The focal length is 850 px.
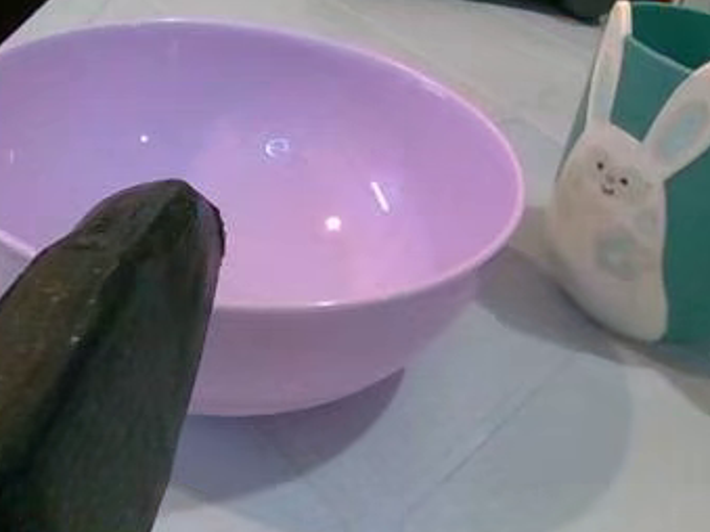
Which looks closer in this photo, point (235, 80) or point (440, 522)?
point (440, 522)

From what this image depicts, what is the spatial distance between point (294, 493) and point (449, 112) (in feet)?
0.401

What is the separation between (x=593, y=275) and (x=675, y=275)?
2.6 centimetres

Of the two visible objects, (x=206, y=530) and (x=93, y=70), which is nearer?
(x=206, y=530)

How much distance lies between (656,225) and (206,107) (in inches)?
5.67

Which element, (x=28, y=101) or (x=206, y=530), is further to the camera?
(x=28, y=101)

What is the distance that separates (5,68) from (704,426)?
0.733ft

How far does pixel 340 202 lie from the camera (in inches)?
10.55

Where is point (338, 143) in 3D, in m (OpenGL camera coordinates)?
(-0.006, 0.041, -0.277)

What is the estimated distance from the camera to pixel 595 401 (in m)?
0.257

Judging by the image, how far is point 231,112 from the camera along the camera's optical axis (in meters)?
0.275

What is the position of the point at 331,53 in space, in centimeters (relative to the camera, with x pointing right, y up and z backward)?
(-0.8, 7.2, -27.9)

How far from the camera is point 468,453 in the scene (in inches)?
9.14

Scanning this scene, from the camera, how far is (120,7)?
0.441 meters

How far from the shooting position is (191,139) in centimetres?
26.8

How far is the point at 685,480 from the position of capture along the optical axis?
23.7 centimetres

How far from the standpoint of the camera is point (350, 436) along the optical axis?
0.754 ft
